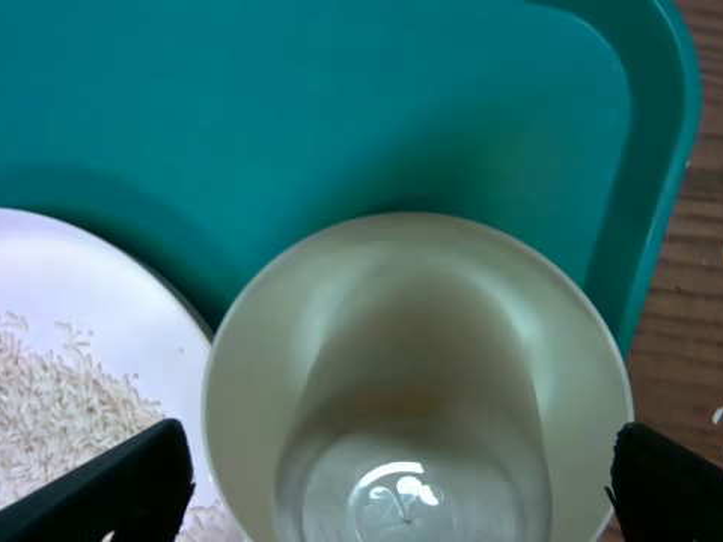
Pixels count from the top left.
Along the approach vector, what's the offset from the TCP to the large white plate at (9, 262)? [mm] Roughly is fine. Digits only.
93
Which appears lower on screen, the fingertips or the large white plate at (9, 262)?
the fingertips
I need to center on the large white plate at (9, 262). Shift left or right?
left
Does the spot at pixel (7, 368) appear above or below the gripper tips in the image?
above
